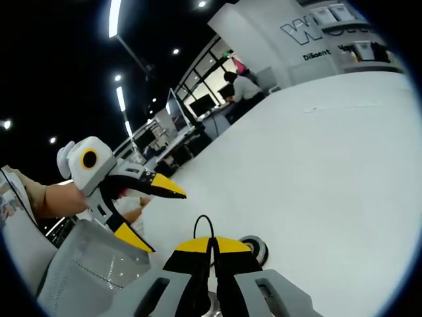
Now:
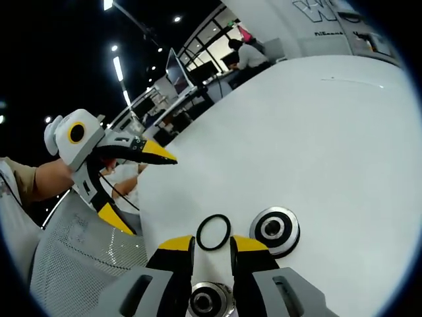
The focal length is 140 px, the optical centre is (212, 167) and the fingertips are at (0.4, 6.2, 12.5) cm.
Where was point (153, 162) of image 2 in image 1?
[162, 195]
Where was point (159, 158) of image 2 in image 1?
[168, 192]
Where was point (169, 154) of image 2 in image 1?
[177, 188]
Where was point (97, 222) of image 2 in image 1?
[107, 244]
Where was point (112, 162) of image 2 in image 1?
[124, 191]
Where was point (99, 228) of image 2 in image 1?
[108, 250]
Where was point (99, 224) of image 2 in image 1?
[108, 247]
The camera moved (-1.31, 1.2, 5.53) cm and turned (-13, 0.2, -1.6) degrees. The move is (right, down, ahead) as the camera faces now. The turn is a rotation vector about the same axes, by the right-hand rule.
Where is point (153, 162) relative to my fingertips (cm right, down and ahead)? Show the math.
Match in image 1: (162, 195)
Lens distortion: small
Corrected for the turn = (162, 195) rotated by (13, -0.2, 1.6) degrees = (162, 162)
Shift in x = 162 − 153 = 9 px, too small to triangulate
Depth ≈ 17.4 cm
Right of the camera ≈ -7.8 cm
Down from the camera ≈ -0.6 cm
From the fingertips = (right, down, depth) − fingertips = (-7.8, -0.6, 17.4) − (0.4, 6.2, 12.5) = (-8.2, -6.8, 4.9) cm
Between the fingers? no
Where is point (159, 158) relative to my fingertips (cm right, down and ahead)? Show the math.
Match in image 1: (168, 192)
Lens distortion: small
Corrected for the turn = (168, 192) rotated by (13, -0.2, 1.6) degrees = (168, 159)
Shift in x = 168 − 159 = 9 px, too small to triangulate
Depth ≈ 16.6 cm
Right of the camera ≈ -6.6 cm
Down from the camera ≈ -1.1 cm
From the fingertips = (right, down, depth) − fingertips = (-6.6, -1.1, 16.6) − (0.4, 6.2, 12.5) = (-7.0, -7.3, 4.1) cm
Between the fingers? no
